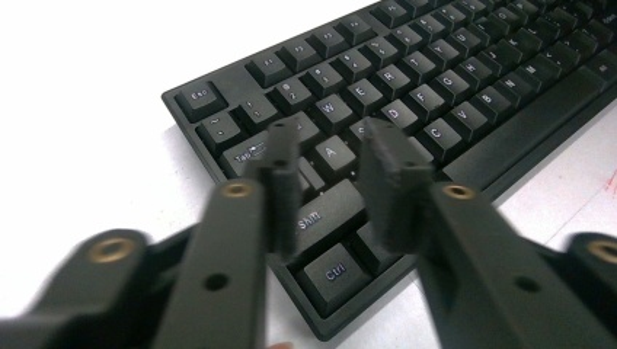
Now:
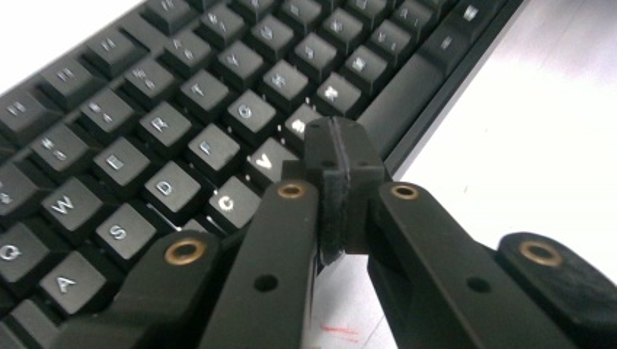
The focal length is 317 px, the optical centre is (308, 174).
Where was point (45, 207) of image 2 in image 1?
[316, 106]
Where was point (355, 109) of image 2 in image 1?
[526, 98]
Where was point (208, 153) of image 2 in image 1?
[423, 100]
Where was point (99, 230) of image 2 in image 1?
[350, 127]
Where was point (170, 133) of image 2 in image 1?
[397, 82]
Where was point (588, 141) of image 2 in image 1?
out of view
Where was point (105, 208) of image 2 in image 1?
[352, 117]
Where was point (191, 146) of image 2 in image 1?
[411, 93]
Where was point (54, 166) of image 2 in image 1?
[322, 84]
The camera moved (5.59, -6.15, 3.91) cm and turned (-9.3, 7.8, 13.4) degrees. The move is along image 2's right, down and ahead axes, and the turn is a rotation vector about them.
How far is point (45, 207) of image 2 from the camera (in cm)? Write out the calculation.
Same point in image 1: (316, 106)
Lens distortion: small
With the camera's turn undone = (316, 106) rotated by (9.3, -7.8, -13.4) degrees = (249, 54)
Parallax in x = 249 - 45 = 204 px
Pixels from centre = 249 - 308 = -59 px
Depth = (focal length * move right - pixels from centre * move ahead) / parallax = (317 * 5.59 - (-59) * 3.91) / 204 = (1772.03 - (-230.69)) / 204 = 2002.72 / 204 = 9.8 cm
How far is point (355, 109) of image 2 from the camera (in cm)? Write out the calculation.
Same point in image 1: (526, 98)
Lens distortion: small
With the camera's turn undone = (526, 98) rotated by (9.3, -7.8, -13.4) degrees = (451, 5)
Parallax in y = 5 - 109 = -104 px
Pixels from centre = 5 - 174 = -169 px
Depth = (focal length * move down - pixels from centre * move ahead) / parallax = (317 * (-6.15) - (-169) * 3.91) / (-104) = (-1949.55 - (-660.79)) / (-104) = -1288.76 / (-104) = 12.4 cm
